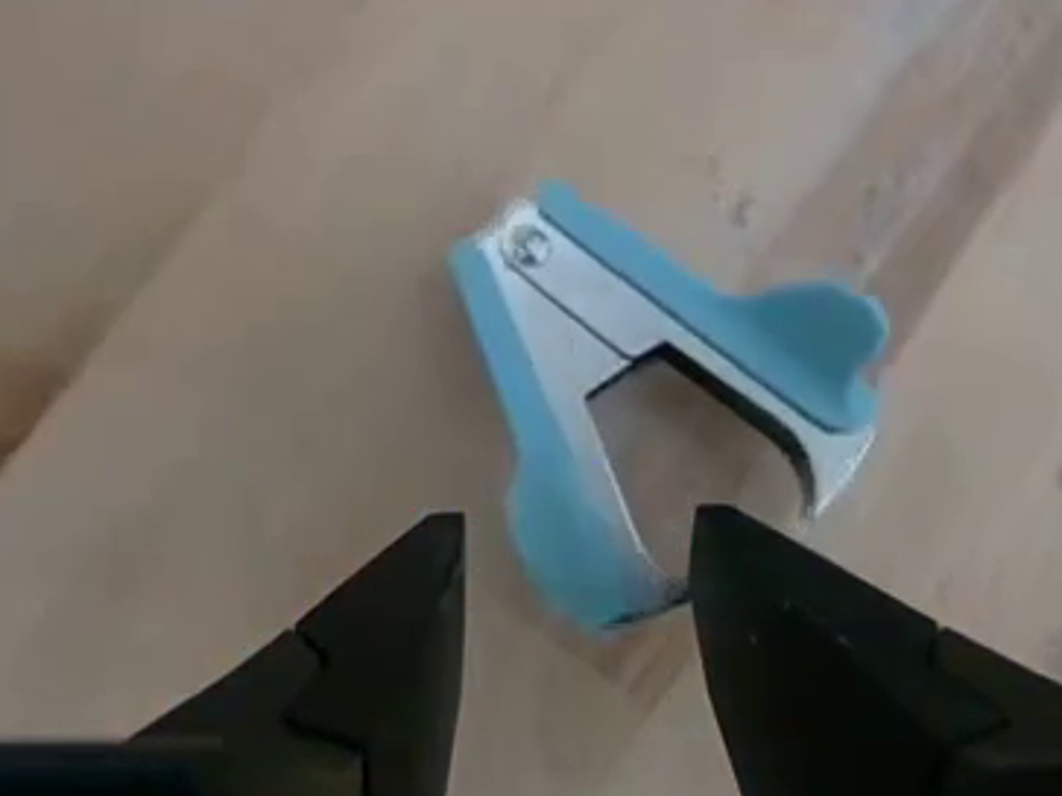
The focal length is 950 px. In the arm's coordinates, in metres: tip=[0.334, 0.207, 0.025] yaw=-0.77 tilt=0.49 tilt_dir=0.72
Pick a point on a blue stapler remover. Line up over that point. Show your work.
Blue stapler remover: at (569, 513)
Going straight down, the gripper lands at: (575, 546)
Gap right in the image ~ -0.001 m
Gap up in the image ~ 0.004 m
Image right, in the arm's axes = (cos(yaw), sin(yaw)) = (cos(-0.77), sin(-0.77)) = (0.718, -0.696)
Image up, in the arm's axes = (-sin(yaw), cos(yaw)) = (0.696, 0.718)
Move = gap right * image right + gap up * image up = -0.001 * (0.718, -0.696) + 0.004 * (0.696, 0.718) = (0.002, 0.004) m
New position = tip + move = (0.334, 0.207) + (0.002, 0.004) = (0.336, 0.211) m
Length of the move = sqrt(0.002**2 + 0.004**2) = 0.004 m
Lined up to begin with (within 0.02 m)? 0.004 < 0.02, so yes
